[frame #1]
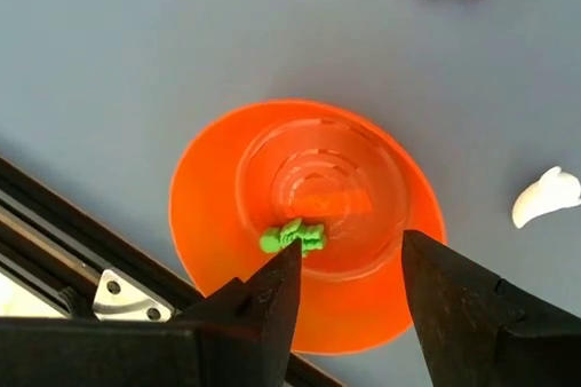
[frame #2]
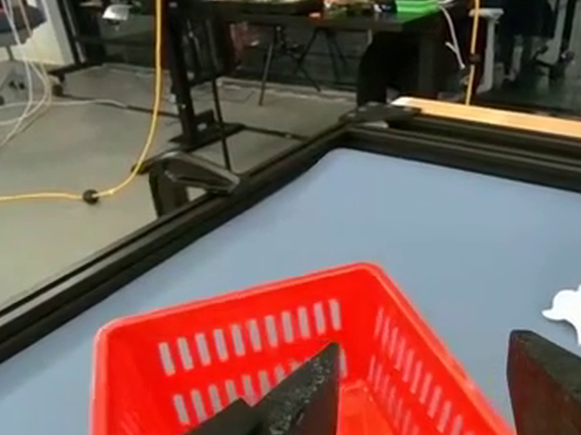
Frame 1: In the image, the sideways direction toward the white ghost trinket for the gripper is right.
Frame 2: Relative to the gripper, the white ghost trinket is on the right.
